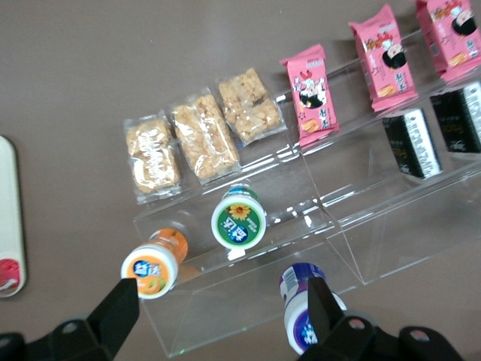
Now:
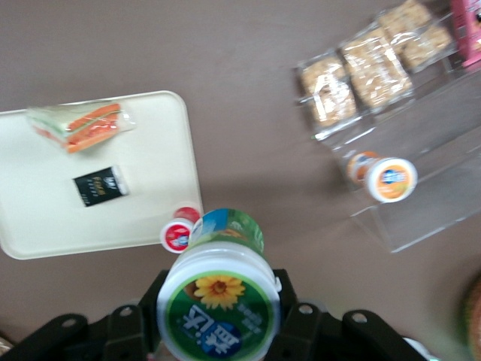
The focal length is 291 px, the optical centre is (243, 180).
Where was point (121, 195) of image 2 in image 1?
out of view
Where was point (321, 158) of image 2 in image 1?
[157, 223]
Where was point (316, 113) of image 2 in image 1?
[133, 177]
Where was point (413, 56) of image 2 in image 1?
[242, 129]
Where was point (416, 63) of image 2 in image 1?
[244, 136]
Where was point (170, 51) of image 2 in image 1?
[3, 91]
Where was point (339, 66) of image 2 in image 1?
[160, 131]
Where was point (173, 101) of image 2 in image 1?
[2, 143]
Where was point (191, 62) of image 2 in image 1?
[24, 106]
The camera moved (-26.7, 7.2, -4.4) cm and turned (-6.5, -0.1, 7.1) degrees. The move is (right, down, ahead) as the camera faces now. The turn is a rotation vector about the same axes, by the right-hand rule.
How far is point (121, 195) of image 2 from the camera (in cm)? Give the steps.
Match in image 1: out of view, so can't triangulate
Estimated depth ≈ 50.6 cm
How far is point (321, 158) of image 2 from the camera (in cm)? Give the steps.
Match in image 1: (157, 223)
Lens distortion: small
With the camera's turn undone = (157, 223) rotated by (6.5, 0.1, -7.1) degrees = (162, 200)
Shift in x = 162 − 321 = -159 px
Pixels from centre = 162 − 243 = -81 px
Depth = (focal length × move right − pixels from centre × move ahead) ÷ shift = (291 × (-26.7) − (-81) × (-4.4)) ÷ (-159) = (-7769.7 − 356.4) ÷ (-159) = -8126.1 ÷ (-159) = 51.1 cm
